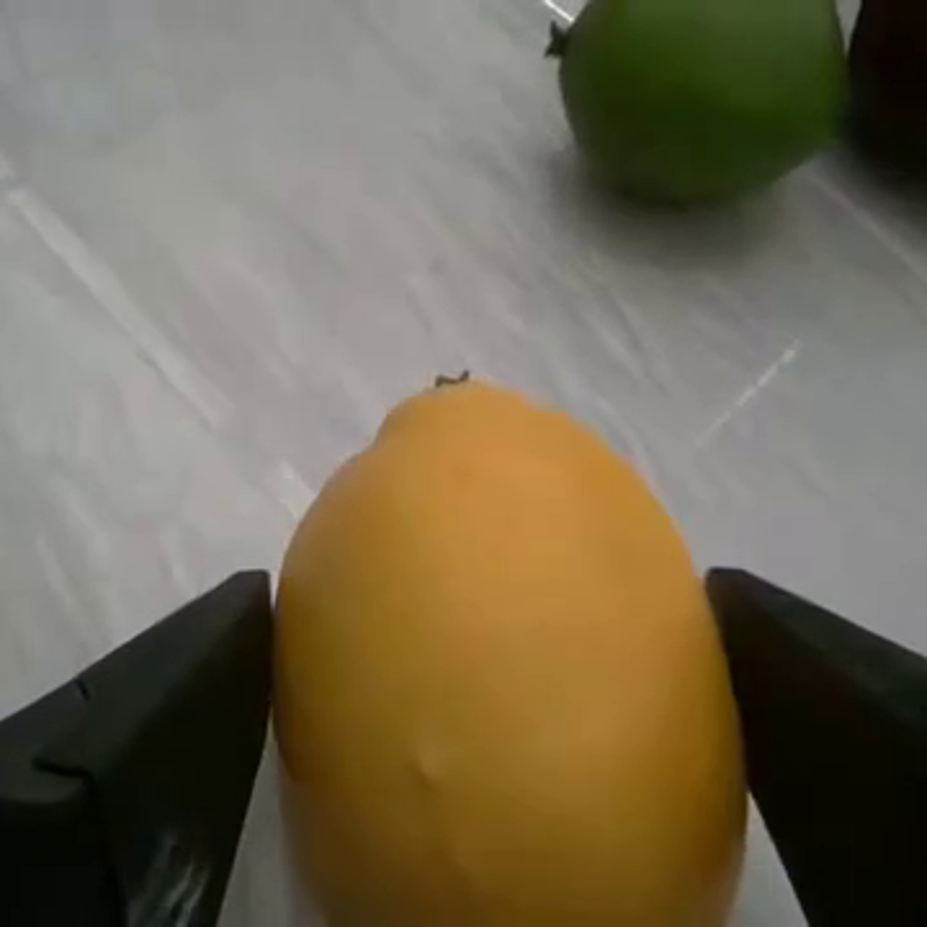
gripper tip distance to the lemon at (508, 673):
3 cm.
